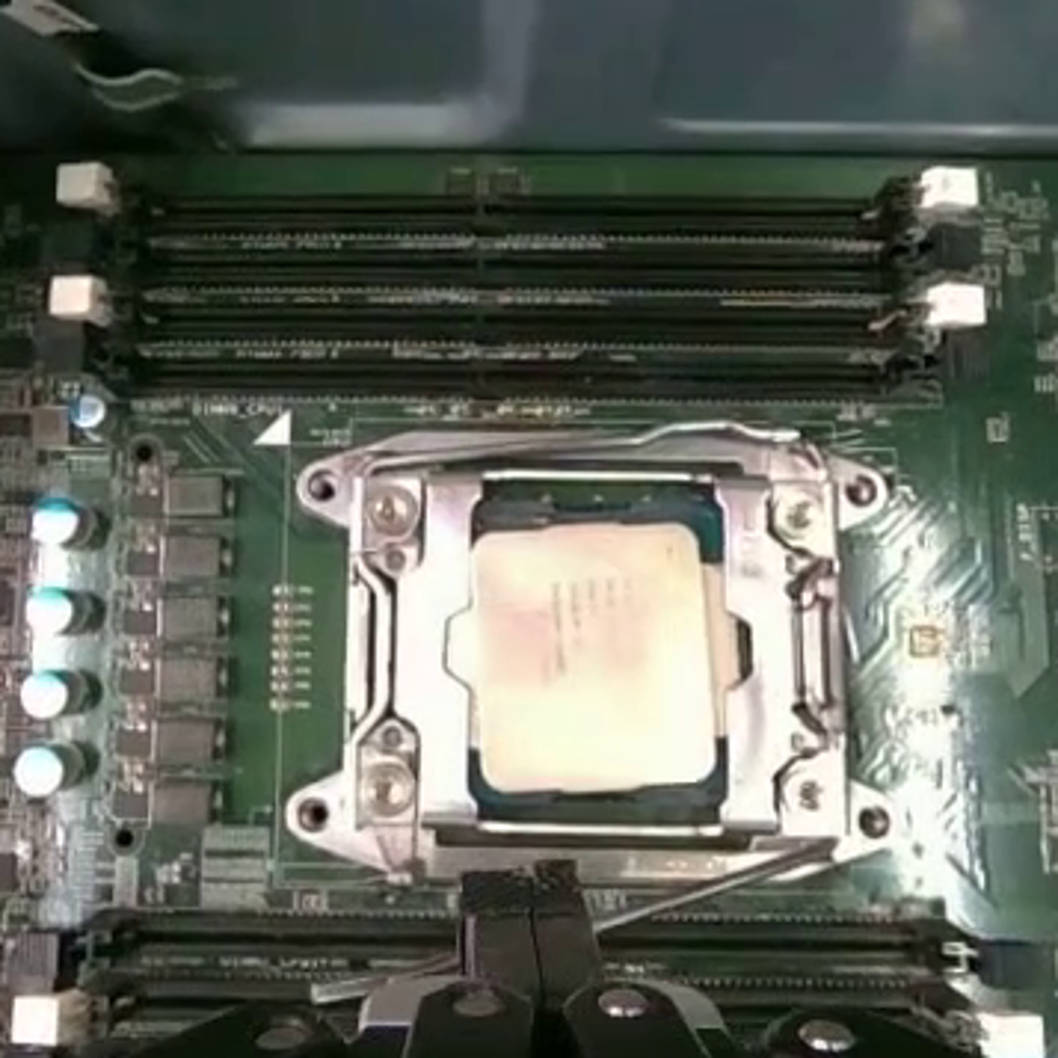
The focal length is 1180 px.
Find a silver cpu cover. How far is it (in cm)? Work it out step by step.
Position in the image: (404, 629)
Endpoints: (348, 654), (843, 638)
Span in the image = sqrt((843 - 348)^2 + (654 - 638)^2) = 495 px
Physical span: about 8.3 cm
Depth = focal length * physical span / span in the image = 1180 * 8.3 / 495 = 19.8 cm
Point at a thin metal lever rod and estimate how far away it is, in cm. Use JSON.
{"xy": [751, 875], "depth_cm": 19.3}
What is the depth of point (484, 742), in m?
0.192
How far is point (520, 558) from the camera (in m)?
0.197
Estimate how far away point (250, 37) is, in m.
0.188
